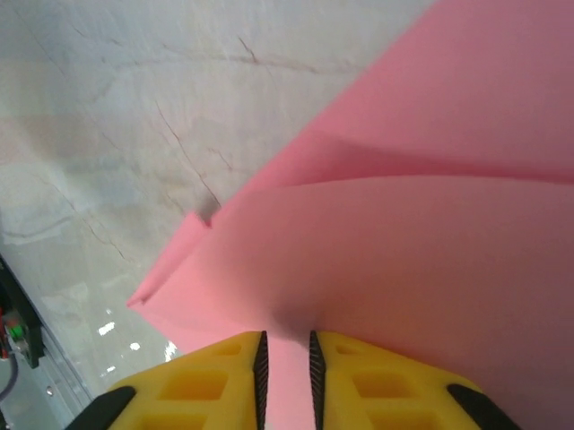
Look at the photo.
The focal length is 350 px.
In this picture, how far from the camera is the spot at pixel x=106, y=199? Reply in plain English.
Maybe 15.7 centimeters.
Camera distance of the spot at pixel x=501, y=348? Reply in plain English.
The depth is 6.4 centimeters.
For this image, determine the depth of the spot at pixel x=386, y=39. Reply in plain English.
Roughly 6.4 centimeters.
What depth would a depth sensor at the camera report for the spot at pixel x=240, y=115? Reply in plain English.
The spot at pixel x=240, y=115 sits about 9.1 centimeters away.
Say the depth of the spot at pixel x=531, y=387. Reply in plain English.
Looks like 6.2 centimeters.
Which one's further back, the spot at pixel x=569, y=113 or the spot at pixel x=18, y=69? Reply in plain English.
The spot at pixel x=18, y=69 is the farther one.
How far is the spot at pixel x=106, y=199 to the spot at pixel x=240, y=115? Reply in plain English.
Roughly 9.6 centimeters in a straight line.
